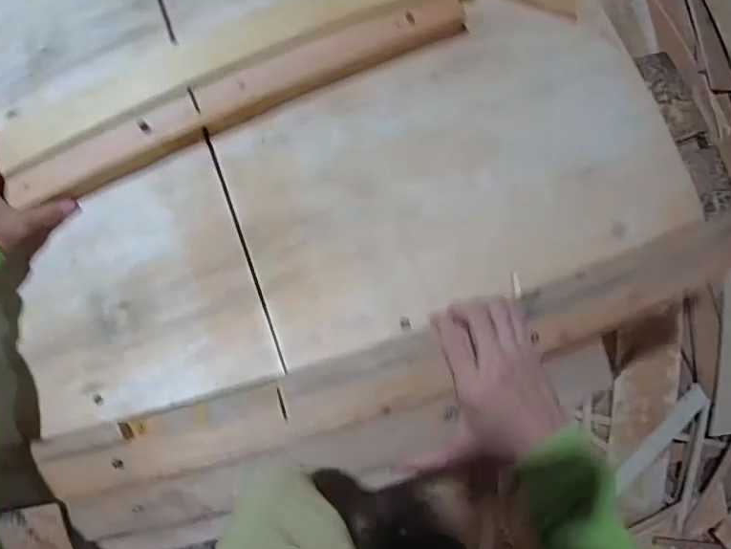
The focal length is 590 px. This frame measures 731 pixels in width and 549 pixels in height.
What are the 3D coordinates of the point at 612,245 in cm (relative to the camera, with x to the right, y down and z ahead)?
(24.2, -2.7, 53.1)

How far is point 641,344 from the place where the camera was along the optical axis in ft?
3.751

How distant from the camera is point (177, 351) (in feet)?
1.528

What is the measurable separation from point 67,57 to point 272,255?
28.9cm

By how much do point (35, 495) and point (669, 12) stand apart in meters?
1.472

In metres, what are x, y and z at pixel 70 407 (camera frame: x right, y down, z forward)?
(-0.244, 0.114, 0.440)

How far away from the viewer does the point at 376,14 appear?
0.509m

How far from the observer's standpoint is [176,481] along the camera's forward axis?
0.431 metres

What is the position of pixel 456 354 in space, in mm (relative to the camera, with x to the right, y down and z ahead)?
(71, 60, 445)

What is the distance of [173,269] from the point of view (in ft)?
1.564

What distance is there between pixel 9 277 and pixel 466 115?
45.0 cm

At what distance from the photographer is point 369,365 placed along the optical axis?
0.456 meters

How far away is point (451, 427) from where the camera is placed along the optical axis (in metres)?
0.481

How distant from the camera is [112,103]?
500 mm

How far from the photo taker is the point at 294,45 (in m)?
0.491
